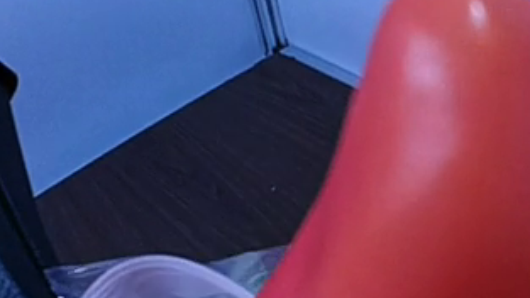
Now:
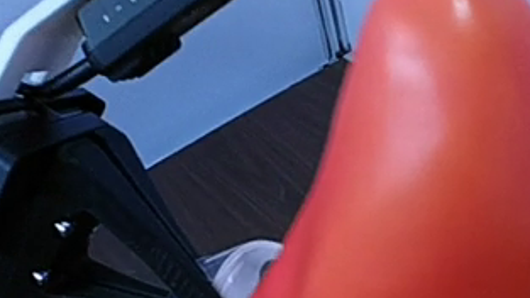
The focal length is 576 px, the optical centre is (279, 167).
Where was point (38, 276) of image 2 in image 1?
moved
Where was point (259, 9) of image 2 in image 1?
[191, 2]
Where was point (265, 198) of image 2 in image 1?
[195, 196]
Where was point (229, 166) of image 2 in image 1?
[159, 165]
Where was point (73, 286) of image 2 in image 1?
moved
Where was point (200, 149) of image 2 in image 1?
[131, 148]
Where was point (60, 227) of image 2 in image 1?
moved
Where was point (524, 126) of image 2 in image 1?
on the gripper
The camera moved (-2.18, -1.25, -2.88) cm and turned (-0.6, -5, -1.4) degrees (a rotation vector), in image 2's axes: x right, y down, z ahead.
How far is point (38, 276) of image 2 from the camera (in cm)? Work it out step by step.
Match in image 1: it moved, so can't triangulate
Estimated depth ~ 18.1 cm
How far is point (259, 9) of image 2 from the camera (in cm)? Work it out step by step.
Match in image 1: (191, 2)
Lens distortion: too large to triangulate
Estimated depth ~ 82.9 cm
